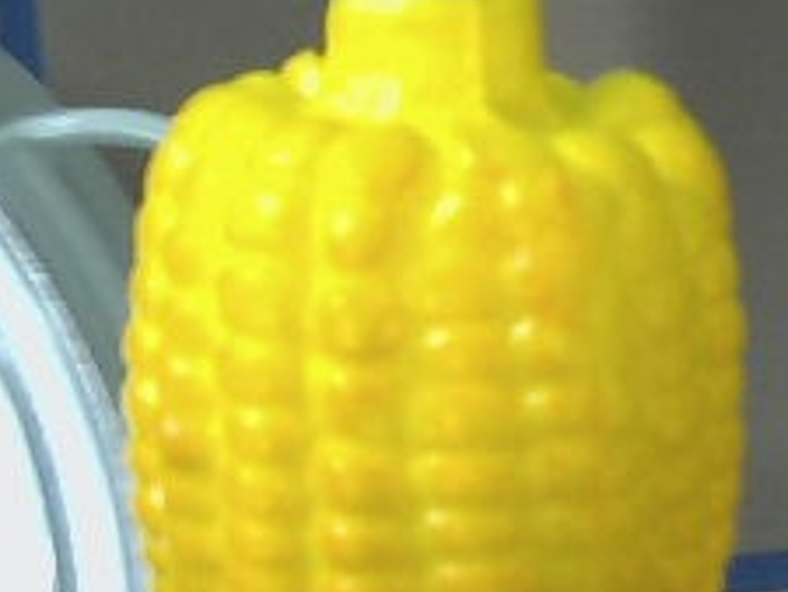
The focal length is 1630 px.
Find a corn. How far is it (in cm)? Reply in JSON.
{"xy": [436, 327], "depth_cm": 11.9}
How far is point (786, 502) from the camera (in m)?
0.391
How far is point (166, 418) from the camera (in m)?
0.133
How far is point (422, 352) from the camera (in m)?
0.119
